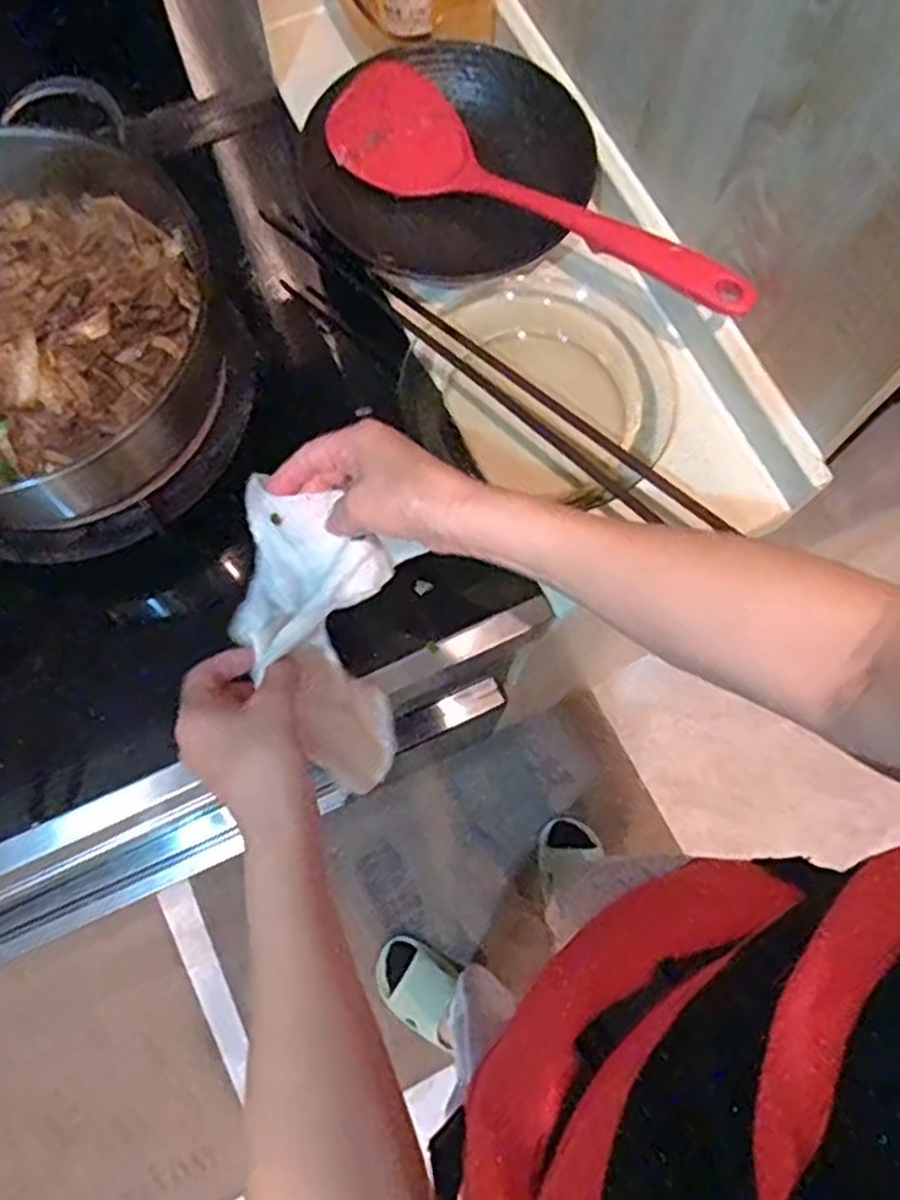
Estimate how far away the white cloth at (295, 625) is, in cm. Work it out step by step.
Edge pixels: (253, 475), (363, 794)
Real size ≈ 21.1 cm
Size in pixels = √((363 - 253)² + (794 - 475)²) = 337 px
Focal length ≈ 800 px
Distance = focal length × real size / size in pixels = 800 × 21.1 / 337 = 50.1 cm
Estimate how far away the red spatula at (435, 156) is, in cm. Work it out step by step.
Edge pixels: (358, 74), (743, 317)
Real size ≈ 33.4 cm
Size in pixels = √((743 - 358)² + (317 - 74)²) = 455 px
Distance = focal length × real size / size in pixels = 800 × 33.4 / 455 = 58.7 cm
